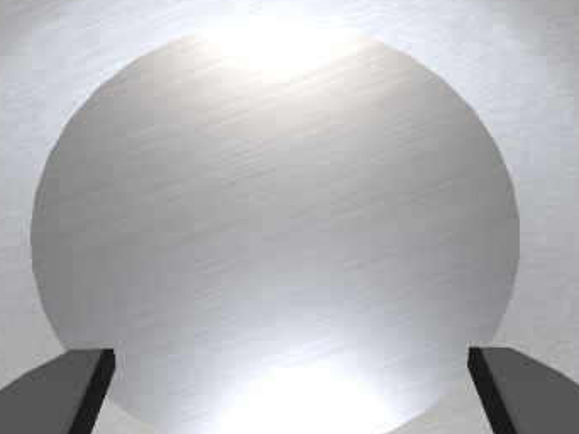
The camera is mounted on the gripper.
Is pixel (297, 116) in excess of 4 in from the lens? yes
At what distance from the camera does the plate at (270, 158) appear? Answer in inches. around 7.2 in
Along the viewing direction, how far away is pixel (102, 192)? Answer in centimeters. around 18.7 cm
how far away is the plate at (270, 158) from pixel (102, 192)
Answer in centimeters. around 4.9 cm
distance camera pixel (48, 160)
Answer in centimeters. around 18.2 cm
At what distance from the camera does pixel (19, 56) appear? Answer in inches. around 6.4 in
